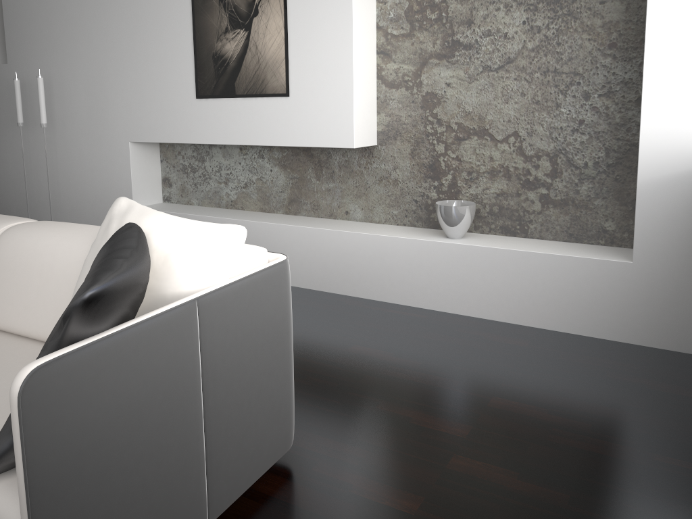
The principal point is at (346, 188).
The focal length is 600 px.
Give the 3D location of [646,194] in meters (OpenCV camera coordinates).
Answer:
(1.34, 0.03, 2.65)

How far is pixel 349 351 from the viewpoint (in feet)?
8.92

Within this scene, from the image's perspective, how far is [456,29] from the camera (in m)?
3.27

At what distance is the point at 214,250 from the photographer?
158 centimetres

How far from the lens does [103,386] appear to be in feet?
3.91

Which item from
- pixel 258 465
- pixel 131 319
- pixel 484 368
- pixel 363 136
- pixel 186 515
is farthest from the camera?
pixel 363 136

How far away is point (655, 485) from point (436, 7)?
2.48 meters

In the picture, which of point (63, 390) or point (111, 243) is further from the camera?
point (111, 243)

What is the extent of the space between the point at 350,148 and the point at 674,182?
71.0 inches

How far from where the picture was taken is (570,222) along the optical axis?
10.2 feet

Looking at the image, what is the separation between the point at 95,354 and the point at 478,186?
250cm

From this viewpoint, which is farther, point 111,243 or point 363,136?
point 363,136

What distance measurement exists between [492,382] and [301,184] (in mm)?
1934

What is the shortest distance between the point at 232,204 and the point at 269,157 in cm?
49

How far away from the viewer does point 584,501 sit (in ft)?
5.51

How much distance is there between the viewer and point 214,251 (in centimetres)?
158

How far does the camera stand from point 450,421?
211 centimetres

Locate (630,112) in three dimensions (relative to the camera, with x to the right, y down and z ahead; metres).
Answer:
(1.38, -0.37, 2.89)

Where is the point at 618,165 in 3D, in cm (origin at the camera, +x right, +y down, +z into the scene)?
(135, -11, 295)

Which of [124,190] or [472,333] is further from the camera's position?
[124,190]

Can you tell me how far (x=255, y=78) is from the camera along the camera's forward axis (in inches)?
143

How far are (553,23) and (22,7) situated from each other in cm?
403

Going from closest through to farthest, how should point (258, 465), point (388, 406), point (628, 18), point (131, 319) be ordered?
point (131, 319)
point (258, 465)
point (388, 406)
point (628, 18)
